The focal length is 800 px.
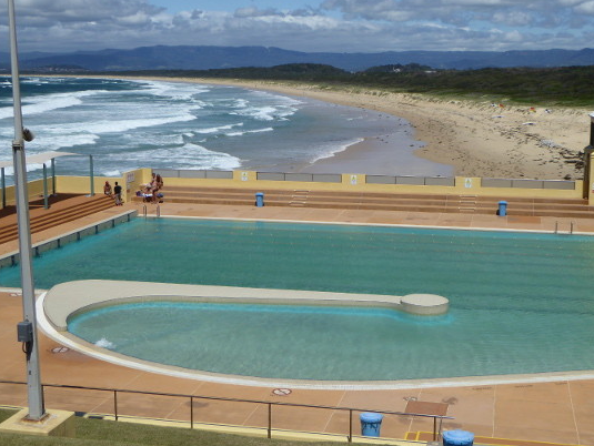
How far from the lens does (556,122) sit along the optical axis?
261 feet

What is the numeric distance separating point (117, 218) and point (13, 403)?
63.5 ft

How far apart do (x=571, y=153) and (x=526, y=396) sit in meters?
44.3

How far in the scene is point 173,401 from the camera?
1569cm

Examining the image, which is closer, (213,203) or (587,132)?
(213,203)

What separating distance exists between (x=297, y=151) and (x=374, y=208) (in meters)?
28.2

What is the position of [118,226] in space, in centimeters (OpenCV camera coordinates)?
(-753, 16, 3385)

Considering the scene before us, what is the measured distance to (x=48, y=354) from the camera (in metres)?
18.4

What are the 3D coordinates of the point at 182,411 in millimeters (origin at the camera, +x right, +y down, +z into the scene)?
(-2158, 3552, 15171)

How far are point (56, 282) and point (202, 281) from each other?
180 inches

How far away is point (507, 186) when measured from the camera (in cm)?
3594

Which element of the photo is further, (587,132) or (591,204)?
(587,132)

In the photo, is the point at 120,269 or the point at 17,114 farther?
the point at 120,269

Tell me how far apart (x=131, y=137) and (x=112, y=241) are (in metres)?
47.0

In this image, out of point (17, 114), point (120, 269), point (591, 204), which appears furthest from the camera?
point (591, 204)

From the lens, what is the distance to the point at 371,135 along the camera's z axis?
244 feet

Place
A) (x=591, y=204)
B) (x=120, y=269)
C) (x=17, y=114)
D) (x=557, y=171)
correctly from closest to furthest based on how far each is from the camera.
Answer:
(x=17, y=114)
(x=120, y=269)
(x=591, y=204)
(x=557, y=171)

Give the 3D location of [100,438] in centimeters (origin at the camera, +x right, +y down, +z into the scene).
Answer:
(-293, 322, 1202)

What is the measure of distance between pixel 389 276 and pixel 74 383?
1221cm

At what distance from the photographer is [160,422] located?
1414cm

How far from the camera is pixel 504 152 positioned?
194 ft

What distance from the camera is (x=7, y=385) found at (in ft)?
53.3

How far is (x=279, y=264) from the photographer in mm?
27696
